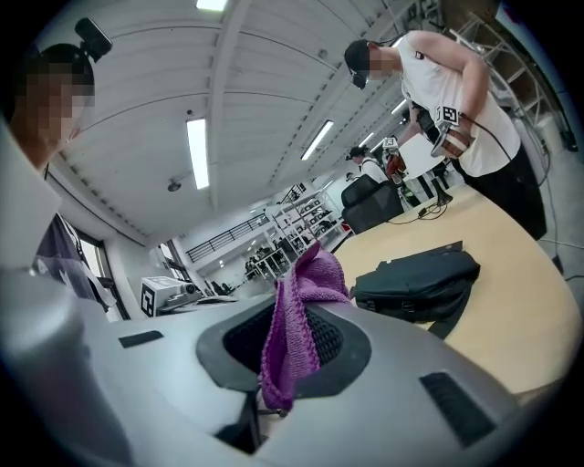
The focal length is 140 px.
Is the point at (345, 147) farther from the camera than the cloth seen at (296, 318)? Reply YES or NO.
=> YES
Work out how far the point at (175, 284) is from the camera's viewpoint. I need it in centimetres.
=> In this image, the depth of the point at (175, 284) is roughly 21.6 cm.
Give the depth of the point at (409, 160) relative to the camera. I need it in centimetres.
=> The distance between the lens and the point at (409, 160) is 52.7 cm.
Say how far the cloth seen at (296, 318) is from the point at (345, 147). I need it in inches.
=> The estimated distance from the point at (345, 147) to the cloth seen at (296, 318) is 232.9 in.
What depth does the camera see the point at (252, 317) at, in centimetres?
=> Along the camera's viewing axis, the point at (252, 317) is 7.2 cm out.
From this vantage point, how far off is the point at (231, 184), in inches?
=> Looking through the camera, the point at (231, 184) is about 119.8 in away.
